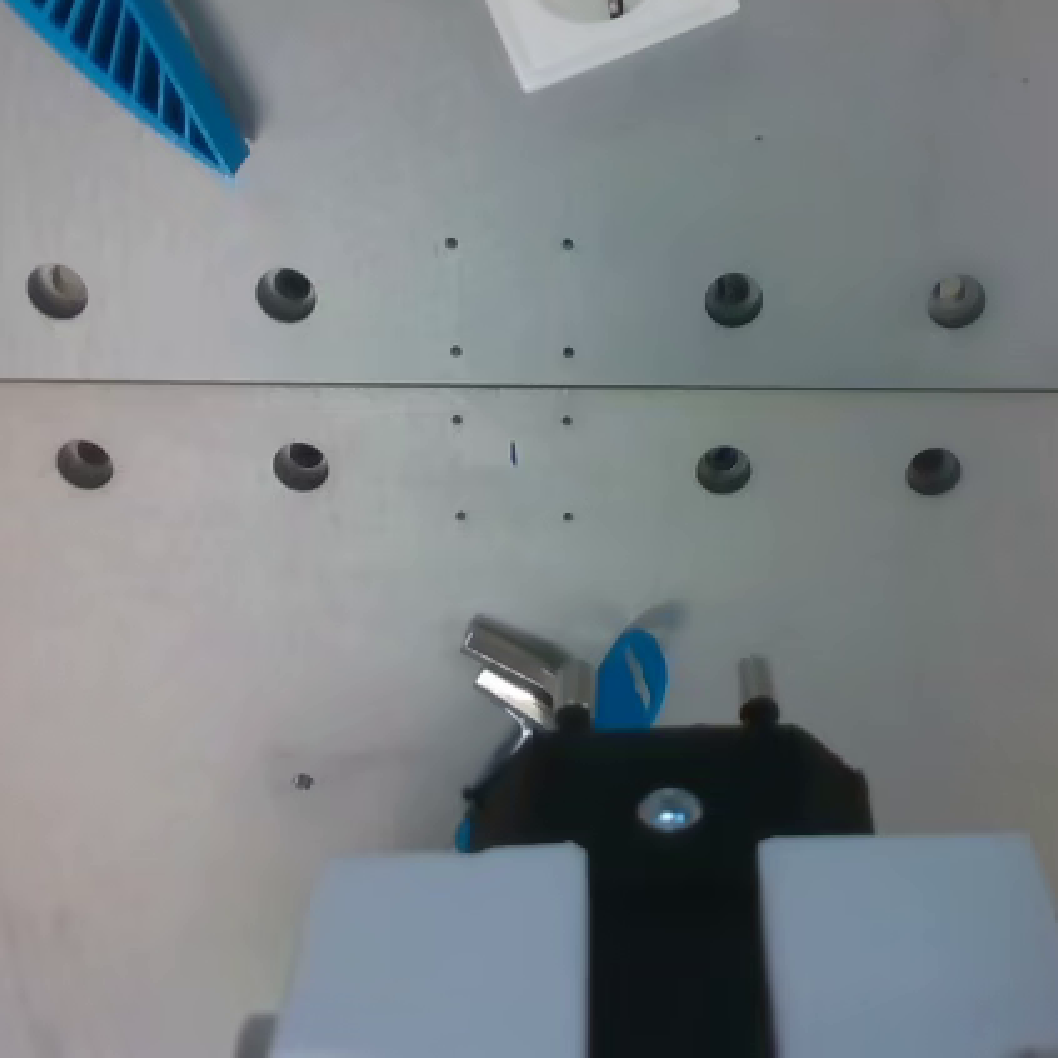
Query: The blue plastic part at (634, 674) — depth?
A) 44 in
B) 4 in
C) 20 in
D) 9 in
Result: C
